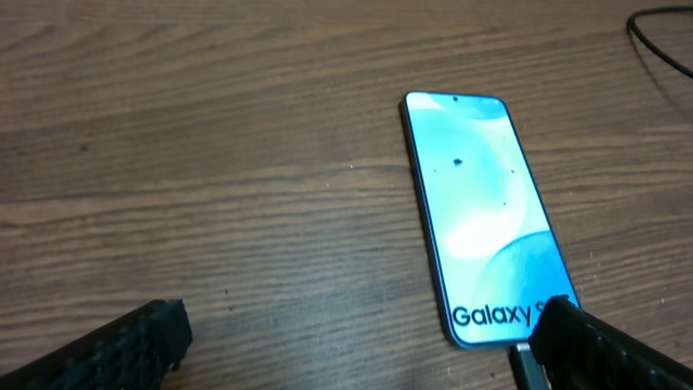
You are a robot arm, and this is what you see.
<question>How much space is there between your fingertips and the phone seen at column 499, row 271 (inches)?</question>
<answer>~4.6 in.</answer>
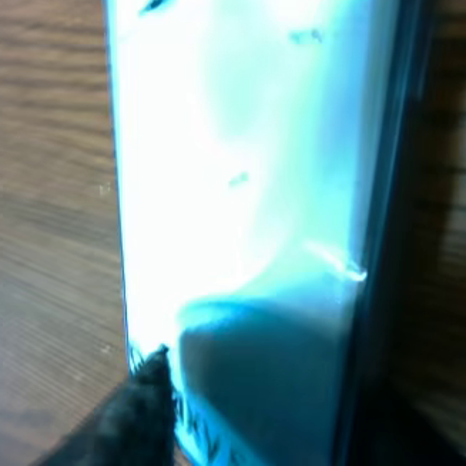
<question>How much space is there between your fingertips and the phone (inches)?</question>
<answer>~2.5 in.</answer>
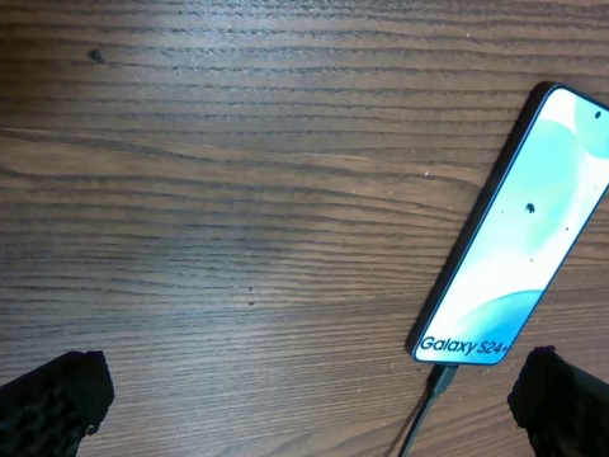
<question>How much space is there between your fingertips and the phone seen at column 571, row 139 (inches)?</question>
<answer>~7.3 in.</answer>
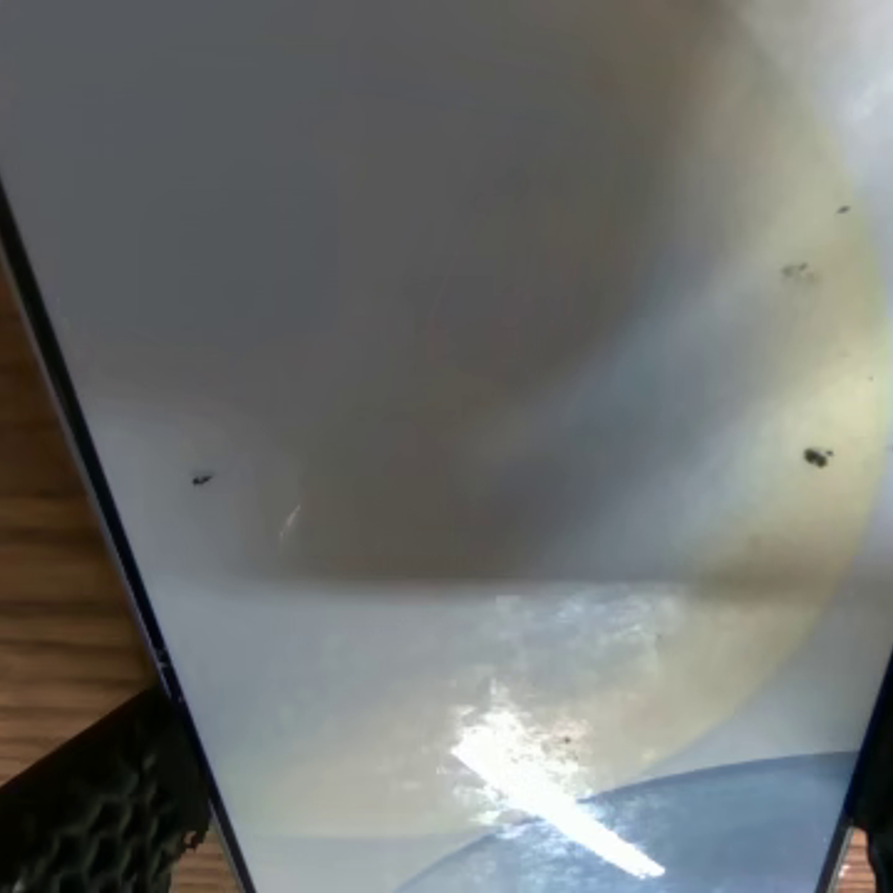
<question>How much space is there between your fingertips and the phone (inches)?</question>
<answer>~2.2 in.</answer>
